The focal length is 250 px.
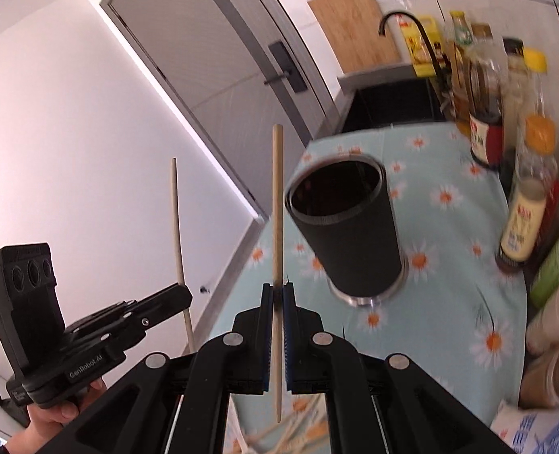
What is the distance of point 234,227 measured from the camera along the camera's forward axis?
1884mm

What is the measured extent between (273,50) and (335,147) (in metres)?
0.686

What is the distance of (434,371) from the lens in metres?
0.198

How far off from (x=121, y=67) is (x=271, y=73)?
3.135 ft

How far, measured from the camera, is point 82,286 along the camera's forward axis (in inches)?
38.65

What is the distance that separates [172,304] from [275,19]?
1.129 meters

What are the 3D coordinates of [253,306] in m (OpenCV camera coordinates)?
(-0.043, 0.131, 0.389)

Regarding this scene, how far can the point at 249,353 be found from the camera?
0.075 meters

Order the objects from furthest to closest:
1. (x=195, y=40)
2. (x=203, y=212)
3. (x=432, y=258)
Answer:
(x=203, y=212) → (x=195, y=40) → (x=432, y=258)

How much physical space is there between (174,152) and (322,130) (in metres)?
1.097

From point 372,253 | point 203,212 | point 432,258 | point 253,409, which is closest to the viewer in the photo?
point 372,253

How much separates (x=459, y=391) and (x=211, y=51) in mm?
1468

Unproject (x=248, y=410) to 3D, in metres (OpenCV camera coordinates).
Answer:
(-0.041, 0.247, 0.264)

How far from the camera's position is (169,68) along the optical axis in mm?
1131

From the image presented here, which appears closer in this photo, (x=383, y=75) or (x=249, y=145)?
(x=383, y=75)

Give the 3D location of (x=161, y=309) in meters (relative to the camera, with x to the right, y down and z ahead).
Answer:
(-0.082, 0.057, 0.150)

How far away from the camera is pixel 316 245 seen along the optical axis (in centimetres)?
24.7

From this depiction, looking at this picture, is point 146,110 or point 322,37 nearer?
point 322,37

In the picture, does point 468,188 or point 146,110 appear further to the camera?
point 146,110

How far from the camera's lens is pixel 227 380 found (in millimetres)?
63

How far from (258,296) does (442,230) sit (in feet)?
1.019

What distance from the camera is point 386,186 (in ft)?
0.693

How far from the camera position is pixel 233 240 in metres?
1.872
